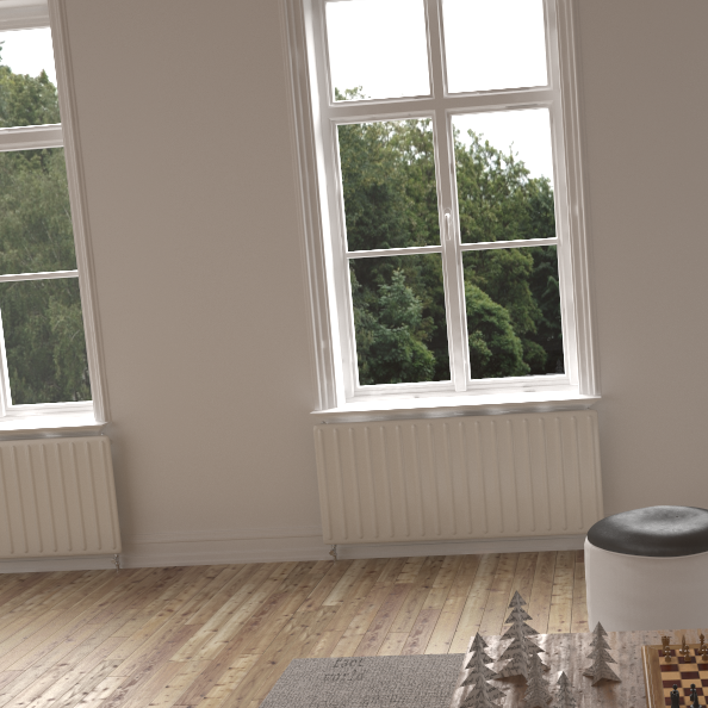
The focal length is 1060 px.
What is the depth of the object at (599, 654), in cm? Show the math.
Edges: (597, 622), (612, 682)
Real size ≈ 14.6 cm
Apparent size = √((612 - 597)² + (682 - 622)²) = 62 px
Distance from the camera = focal length × real size / apparent size = 1060 × 14.6 / 62 = 249.6 cm
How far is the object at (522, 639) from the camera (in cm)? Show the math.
Edges: (516, 591), (505, 678)
Real size ≈ 21.4 cm
Apparent size = √((516 - 505)² + (678 - 591)²) = 88 px
Distance from the camera = focal length × real size / apparent size = 1060 × 21.4 / 88 = 257.8 cm
